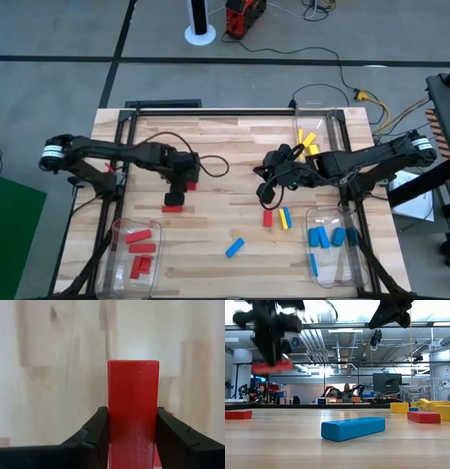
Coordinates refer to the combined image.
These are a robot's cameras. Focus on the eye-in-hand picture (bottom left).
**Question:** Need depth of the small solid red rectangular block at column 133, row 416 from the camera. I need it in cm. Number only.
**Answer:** 9.0

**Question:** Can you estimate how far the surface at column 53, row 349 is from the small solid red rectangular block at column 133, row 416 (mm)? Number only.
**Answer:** 167

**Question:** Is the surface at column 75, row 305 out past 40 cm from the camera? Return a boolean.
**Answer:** false

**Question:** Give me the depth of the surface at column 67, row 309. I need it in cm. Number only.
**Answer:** 21.2

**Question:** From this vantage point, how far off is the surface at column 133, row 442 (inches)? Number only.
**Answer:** 3.6

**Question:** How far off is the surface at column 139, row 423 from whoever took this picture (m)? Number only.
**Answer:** 0.090

